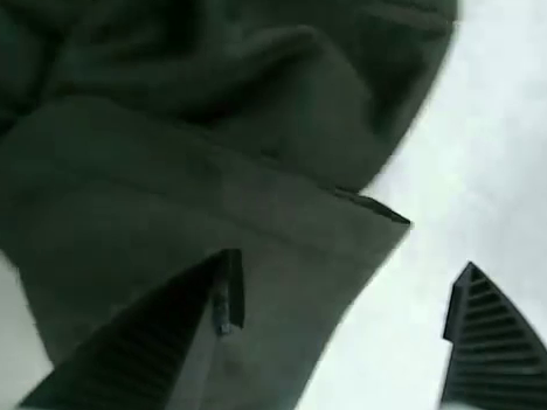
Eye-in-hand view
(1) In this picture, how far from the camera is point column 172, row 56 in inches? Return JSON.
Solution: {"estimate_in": 6.4}
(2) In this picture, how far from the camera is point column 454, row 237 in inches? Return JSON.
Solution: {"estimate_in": 7.0}
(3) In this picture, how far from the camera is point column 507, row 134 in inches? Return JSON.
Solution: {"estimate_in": 6.6}
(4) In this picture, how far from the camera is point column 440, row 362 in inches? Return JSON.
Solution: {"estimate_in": 7.6}
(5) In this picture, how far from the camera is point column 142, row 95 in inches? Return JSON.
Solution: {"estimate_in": 6.5}
